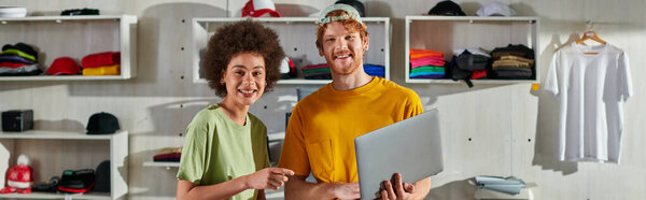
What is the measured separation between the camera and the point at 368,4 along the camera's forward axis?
320 cm

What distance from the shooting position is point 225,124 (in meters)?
1.35

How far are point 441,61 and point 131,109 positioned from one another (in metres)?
2.13

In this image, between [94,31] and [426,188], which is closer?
[426,188]

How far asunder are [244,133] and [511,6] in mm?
2423

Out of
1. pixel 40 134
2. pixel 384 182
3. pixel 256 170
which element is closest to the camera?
pixel 384 182

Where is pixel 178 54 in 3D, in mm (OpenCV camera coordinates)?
(-998, -315, 3334)

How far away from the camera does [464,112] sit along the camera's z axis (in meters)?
3.23

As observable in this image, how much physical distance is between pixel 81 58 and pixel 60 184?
0.87 m

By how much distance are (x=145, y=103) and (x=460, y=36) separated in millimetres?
2196

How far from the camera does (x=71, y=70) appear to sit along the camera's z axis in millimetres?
3193

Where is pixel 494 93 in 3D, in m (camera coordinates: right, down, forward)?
(1.14, -0.05, 3.22)

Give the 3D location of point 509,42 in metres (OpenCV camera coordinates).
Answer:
(1.24, -0.38, 3.20)

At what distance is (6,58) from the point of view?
3.16 m

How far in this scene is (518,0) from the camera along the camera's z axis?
10.4 feet

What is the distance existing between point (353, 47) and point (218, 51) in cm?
40

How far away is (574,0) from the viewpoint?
318 cm

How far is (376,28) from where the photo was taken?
3.21 meters

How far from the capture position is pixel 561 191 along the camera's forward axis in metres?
3.23

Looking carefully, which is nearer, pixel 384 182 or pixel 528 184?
pixel 384 182

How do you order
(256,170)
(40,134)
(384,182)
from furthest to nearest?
(40,134)
(256,170)
(384,182)

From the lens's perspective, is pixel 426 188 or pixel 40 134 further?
pixel 40 134

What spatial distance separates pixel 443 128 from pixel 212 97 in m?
1.57
